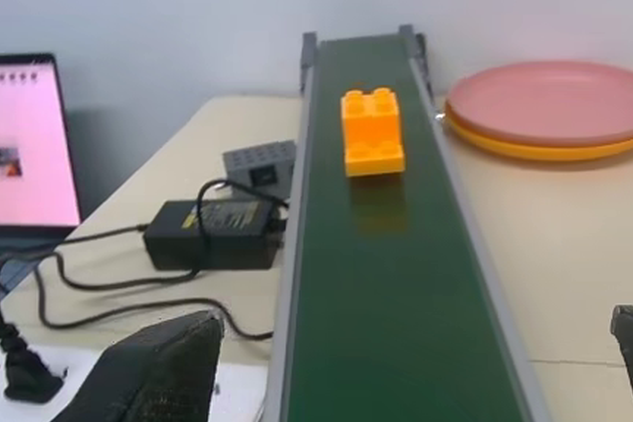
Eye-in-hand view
Operator: Measure the width of the block @ (x=372, y=132) from the image. (Unit: inches) Digits only.
Robot: 1.5
